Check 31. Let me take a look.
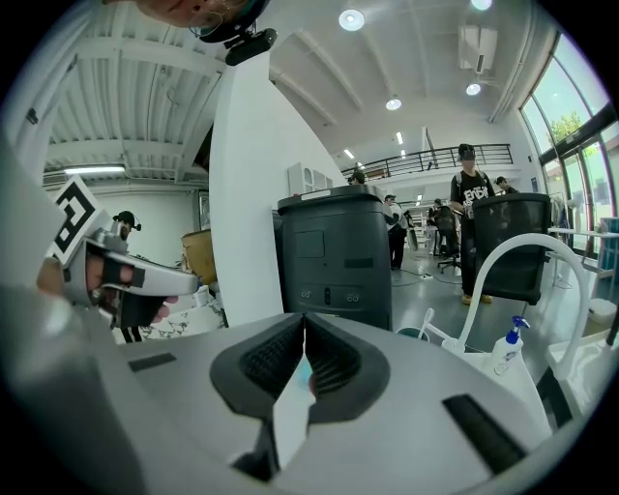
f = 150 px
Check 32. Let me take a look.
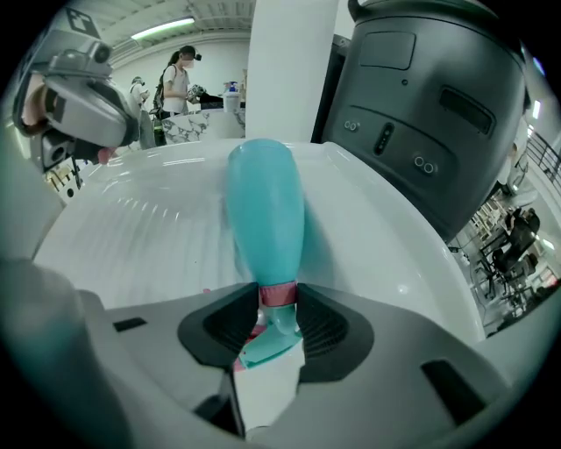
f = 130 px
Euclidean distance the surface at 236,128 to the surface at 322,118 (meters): 0.45
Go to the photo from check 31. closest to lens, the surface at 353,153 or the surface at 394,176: surface at 394,176
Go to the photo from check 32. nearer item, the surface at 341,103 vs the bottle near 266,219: bottle near 266,219
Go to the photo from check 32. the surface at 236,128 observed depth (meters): 0.60
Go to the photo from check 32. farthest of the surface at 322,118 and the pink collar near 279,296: surface at 322,118
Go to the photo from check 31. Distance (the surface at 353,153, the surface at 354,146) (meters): 0.27
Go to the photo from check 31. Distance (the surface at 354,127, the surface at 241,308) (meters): 6.29
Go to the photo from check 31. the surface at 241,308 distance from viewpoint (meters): 0.56
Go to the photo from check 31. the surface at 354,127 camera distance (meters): 4.41
